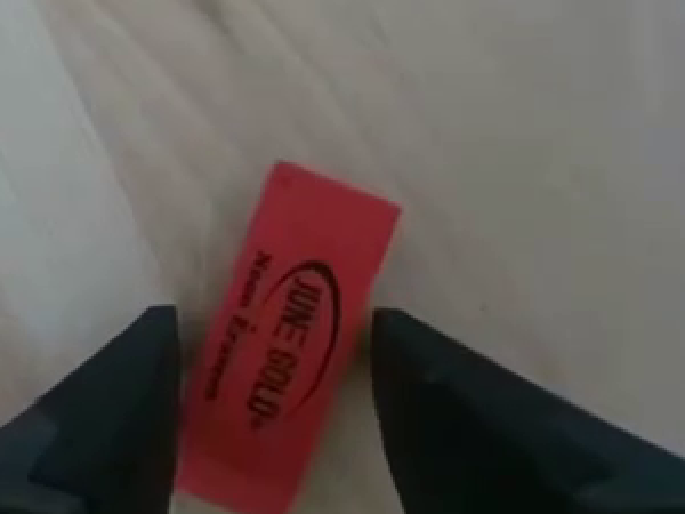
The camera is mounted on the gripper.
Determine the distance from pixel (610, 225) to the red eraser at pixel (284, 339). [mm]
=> About 52 mm.
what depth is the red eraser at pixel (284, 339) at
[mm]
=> About 102 mm.
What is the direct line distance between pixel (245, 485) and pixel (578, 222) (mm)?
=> About 62 mm.
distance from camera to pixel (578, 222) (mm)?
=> About 117 mm.
